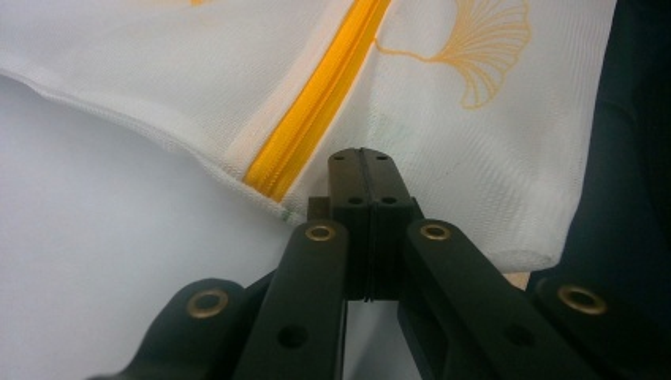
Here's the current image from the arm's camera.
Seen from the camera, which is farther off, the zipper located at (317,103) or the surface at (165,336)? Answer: The zipper located at (317,103)
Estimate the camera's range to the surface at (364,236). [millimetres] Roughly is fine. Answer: 80 millimeters
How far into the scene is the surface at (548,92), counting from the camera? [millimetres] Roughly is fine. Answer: 113 millimeters
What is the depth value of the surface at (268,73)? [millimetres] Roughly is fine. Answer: 117 millimeters
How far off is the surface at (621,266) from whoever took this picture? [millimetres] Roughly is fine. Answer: 156 millimeters
